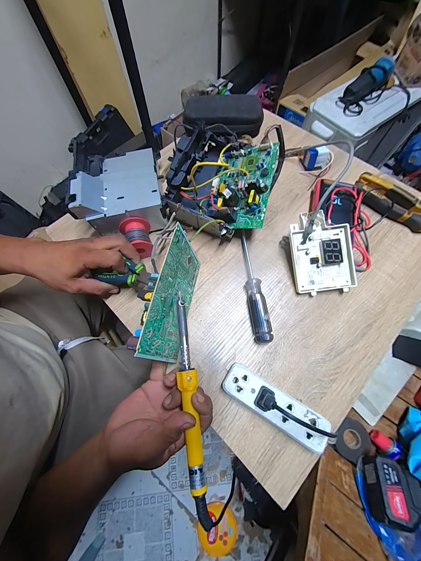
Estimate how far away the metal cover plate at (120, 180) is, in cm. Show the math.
Edge pixels: (69, 194), (157, 176)
True size across the line of sight ~ 16.5 cm
Size in the image = sqrt((157 - 69)**2 + (194 - 176)**2) = 90 px
Focal length ~ 210 px
Distance = focal length * true size / size in the image = 210 * 16.5 / 90 = 38.5 cm
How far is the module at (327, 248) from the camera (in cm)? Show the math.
Edge pixels: (321, 210), (321, 291)
True size across the line of sight ~ 13.5 cm
Size in the image = 291 - 210 = 81 px
Distance = focal length * true size / size in the image = 210 * 13.5 / 81 = 35.0 cm
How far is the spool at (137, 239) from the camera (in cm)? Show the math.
Edge pixels: (122, 220), (150, 256)
True size across the line of sight ~ 8.1 cm
Size in the image = sqrt((150 - 122)**2 + (256 - 220)**2) = 46 px
Distance = focal length * true size / size in the image = 210 * 8.1 / 46 = 37.0 cm
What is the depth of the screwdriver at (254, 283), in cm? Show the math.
Edge pixels: (241, 231), (265, 344)
True size across the line of sight ~ 19.8 cm
Size in the image = sqrt((265 - 241)**2 + (344 - 231)**2) = 116 px
Distance = focal length * true size / size in the image = 210 * 19.8 / 116 = 35.8 cm
